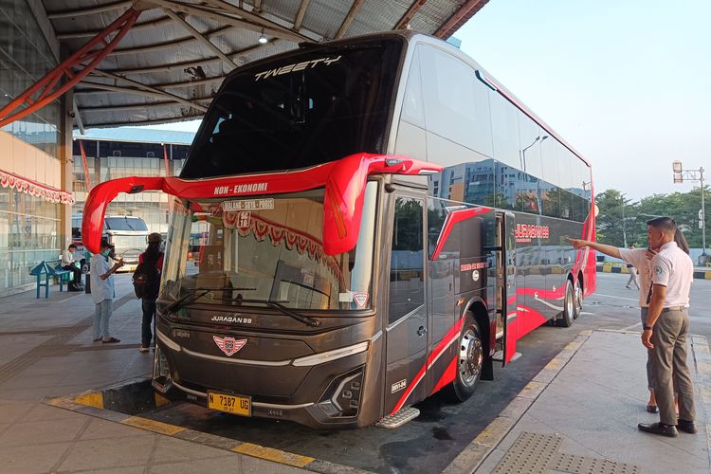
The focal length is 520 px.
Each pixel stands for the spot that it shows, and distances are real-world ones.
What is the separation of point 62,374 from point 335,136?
16.1 feet

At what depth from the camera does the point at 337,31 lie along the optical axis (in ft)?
50.4

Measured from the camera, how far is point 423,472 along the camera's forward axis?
443 centimetres

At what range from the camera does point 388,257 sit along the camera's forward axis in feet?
14.7

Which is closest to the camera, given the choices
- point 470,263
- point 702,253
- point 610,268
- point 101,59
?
point 470,263

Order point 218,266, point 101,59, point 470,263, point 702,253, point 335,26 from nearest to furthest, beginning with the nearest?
point 218,266 < point 470,263 < point 335,26 < point 101,59 < point 702,253

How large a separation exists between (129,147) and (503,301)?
55.2m

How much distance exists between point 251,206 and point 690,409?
4366mm

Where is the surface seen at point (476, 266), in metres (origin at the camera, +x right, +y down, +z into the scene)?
(1.45, 0.36, 6.29)

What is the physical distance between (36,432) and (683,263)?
19.7ft

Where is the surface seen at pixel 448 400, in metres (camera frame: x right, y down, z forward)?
(1.10, 1.92, 6.16)

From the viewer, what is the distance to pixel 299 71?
205 inches

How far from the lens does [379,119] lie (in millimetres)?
4598

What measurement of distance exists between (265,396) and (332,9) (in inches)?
492

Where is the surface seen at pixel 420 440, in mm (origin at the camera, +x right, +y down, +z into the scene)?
(644, 2015, 5199)

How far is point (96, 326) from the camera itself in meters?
8.94

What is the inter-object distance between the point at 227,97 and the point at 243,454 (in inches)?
140

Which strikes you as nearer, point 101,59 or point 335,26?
point 335,26

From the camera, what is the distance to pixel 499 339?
684cm

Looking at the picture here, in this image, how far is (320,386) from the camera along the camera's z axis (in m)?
4.20

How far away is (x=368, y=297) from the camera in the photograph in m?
4.29

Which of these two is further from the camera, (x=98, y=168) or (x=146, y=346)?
(x=98, y=168)

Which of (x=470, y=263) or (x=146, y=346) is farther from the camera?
(x=146, y=346)
